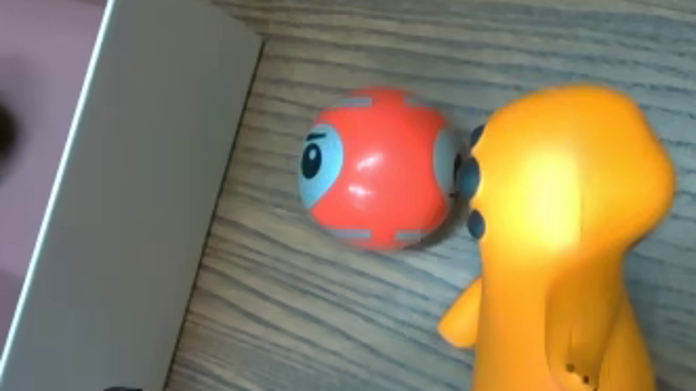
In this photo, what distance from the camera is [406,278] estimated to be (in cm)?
27.5

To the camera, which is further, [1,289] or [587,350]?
[1,289]

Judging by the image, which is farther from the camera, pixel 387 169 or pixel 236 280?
pixel 236 280

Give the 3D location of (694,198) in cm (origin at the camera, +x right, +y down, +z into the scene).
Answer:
(13.1, 0.1, 24.1)

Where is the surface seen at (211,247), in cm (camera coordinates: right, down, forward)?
(-5.7, 2.2, 30.7)

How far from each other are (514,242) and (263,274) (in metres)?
0.126

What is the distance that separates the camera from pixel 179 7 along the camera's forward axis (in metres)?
0.253

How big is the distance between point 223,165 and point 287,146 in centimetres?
3.0

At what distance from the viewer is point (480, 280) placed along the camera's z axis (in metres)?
0.245

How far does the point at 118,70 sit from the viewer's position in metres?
0.234

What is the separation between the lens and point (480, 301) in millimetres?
228

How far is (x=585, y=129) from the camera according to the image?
0.661 ft

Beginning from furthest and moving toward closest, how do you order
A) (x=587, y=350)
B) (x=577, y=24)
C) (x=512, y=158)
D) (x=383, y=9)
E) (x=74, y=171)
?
(x=383, y=9) → (x=577, y=24) → (x=74, y=171) → (x=512, y=158) → (x=587, y=350)

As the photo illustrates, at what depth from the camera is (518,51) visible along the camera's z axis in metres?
0.270

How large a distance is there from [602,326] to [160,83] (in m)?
0.172

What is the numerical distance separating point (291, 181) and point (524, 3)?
0.403 feet

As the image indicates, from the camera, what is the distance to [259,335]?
294 millimetres

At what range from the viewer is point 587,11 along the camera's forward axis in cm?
26.1

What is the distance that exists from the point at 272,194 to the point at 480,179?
0.112 meters

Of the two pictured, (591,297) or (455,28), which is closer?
(591,297)

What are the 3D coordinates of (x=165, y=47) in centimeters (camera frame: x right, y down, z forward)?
(-6.2, -5.2, 25.1)

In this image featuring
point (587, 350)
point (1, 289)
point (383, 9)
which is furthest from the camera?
point (1, 289)

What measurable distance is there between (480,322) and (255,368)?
110 millimetres
